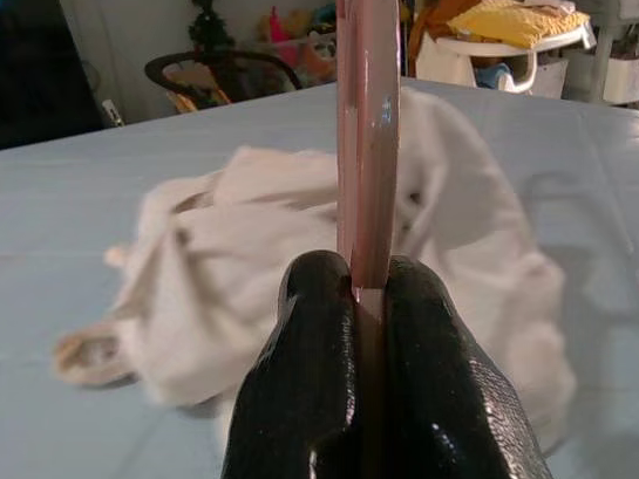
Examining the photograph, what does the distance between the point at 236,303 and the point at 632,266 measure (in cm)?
25.2

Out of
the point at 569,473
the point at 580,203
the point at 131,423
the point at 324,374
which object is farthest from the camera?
the point at 580,203

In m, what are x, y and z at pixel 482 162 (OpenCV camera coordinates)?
(0.079, -0.037, 0.229)

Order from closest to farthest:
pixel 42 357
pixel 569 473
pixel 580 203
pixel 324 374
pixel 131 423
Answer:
pixel 324 374, pixel 569 473, pixel 131 423, pixel 42 357, pixel 580 203

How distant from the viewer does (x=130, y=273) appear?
0.255 meters

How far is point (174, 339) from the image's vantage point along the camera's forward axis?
0.197m

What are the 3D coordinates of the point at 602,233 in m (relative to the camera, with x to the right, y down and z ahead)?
(0.201, -0.004, 0.334)

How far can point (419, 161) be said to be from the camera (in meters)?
0.215

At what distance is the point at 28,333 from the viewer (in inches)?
11.89

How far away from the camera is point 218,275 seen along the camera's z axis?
21.0 centimetres

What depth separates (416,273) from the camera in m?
0.082

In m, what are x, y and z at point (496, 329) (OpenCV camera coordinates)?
(0.073, 0.037, 0.194)

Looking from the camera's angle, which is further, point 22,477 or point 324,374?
point 22,477

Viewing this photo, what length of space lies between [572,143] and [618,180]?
10.2 cm

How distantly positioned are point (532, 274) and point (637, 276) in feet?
0.380

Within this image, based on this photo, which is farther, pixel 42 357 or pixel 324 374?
pixel 42 357

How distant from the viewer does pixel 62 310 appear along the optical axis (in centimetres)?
31.9

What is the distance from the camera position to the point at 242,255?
214 millimetres

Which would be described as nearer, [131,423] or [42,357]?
[131,423]

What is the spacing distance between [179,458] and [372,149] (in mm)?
181

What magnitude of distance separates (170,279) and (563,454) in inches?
7.15

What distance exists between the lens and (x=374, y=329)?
0.078 meters

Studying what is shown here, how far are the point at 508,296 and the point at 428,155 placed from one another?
72mm
